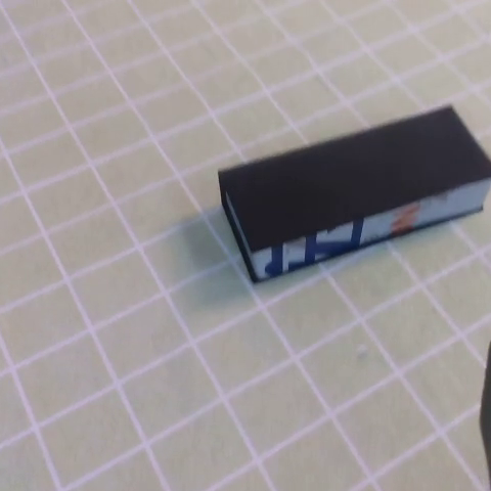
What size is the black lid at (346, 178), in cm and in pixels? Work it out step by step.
Actual size: about 16.7 cm
Edge pixels: (235, 211), (476, 141)
Size in the image = sqrt((476 - 235)^2 + (211 - 141)^2) = 251 px
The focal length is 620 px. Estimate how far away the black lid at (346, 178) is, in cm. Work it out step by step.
Depth = focal length * actual size / size in the image = 620 * 16.7 / 251 = 41.3 cm
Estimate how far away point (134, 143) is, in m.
0.45
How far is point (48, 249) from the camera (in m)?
0.40
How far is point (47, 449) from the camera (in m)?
0.34
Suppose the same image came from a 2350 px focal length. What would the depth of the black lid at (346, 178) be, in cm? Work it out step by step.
Depth = focal length * actual size / size in the image = 2350 * 16.7 / 251 = 156.4 cm
